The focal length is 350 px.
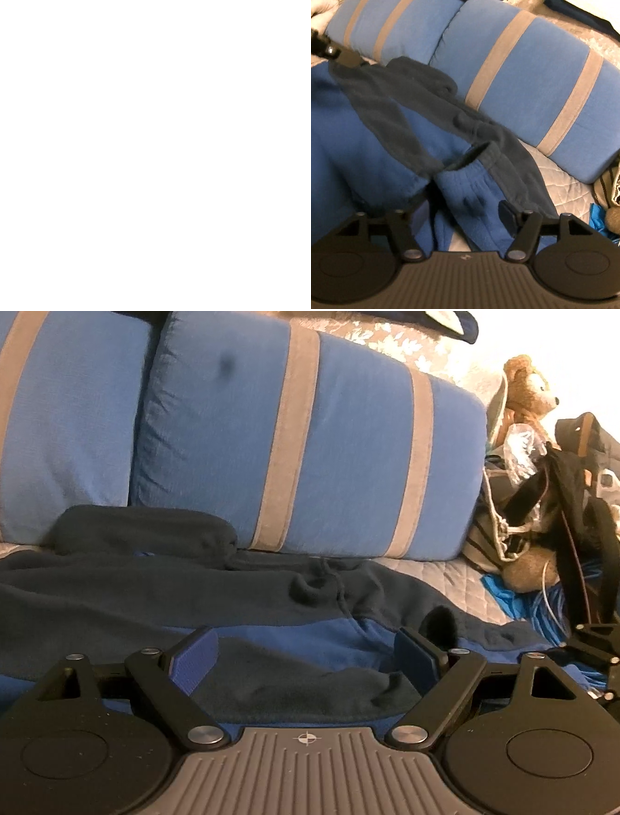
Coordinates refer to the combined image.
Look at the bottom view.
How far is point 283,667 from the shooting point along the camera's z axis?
252 mm

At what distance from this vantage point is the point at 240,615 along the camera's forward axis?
30.7 centimetres

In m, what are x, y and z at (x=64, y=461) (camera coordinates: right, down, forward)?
(-0.266, -0.107, 0.288)

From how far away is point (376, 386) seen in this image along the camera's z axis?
41.0 centimetres

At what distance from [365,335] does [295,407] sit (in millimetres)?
241

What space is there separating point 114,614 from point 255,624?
12.5 centimetres

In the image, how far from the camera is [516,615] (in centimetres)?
47.8

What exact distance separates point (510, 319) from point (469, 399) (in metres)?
0.491

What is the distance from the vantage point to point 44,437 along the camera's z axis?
0.881 ft

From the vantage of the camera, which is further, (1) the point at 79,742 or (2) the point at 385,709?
(2) the point at 385,709

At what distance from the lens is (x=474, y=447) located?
1.604ft

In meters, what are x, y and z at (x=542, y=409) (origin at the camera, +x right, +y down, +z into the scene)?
(0.600, -0.388, 0.665)

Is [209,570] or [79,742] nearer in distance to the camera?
[79,742]

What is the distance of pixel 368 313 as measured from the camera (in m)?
0.433

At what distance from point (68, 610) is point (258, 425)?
278 mm

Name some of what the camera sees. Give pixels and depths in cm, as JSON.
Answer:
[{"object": "teddy bear", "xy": [527, 388], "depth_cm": 64.5}]

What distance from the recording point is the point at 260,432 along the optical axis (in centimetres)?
37.0

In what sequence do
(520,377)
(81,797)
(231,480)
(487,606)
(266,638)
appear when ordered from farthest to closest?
(520,377), (487,606), (231,480), (266,638), (81,797)
